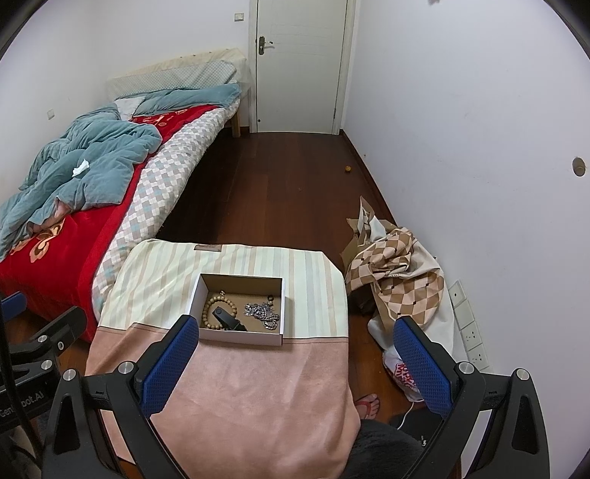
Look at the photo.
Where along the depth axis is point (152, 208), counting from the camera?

Around 27.3 inches

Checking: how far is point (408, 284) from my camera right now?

Around 31.6 inches

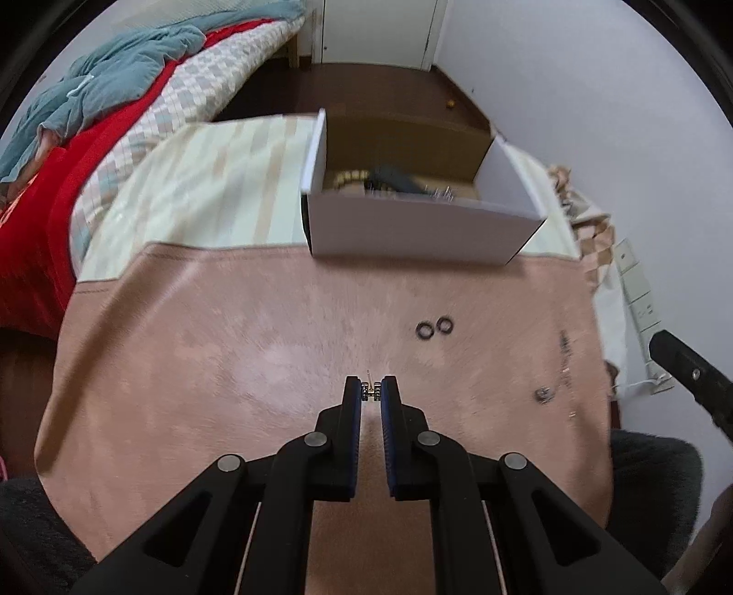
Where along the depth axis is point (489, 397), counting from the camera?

Around 7.5 inches

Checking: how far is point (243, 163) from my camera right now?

Around 10.0 inches

